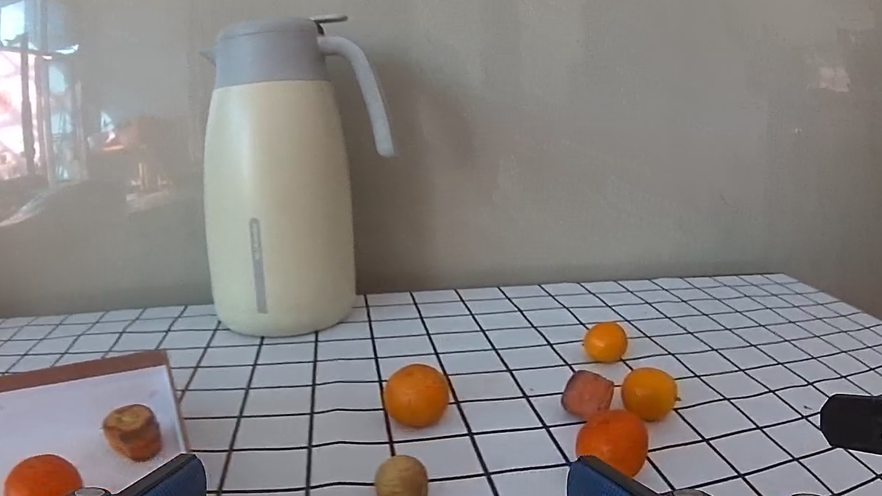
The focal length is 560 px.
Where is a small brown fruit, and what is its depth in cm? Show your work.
Location: (403, 481)
Opposite edges: (375, 485), (427, 485)
Apparent size = 427 - 375 = 52 px
Real size ≈ 2.4 cm
Distance = focal length · real size / apparent size = 560 · 2.4 / 52 = 25.8 cm
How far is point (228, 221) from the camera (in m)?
0.439
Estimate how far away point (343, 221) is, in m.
0.474
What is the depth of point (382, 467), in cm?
25.4
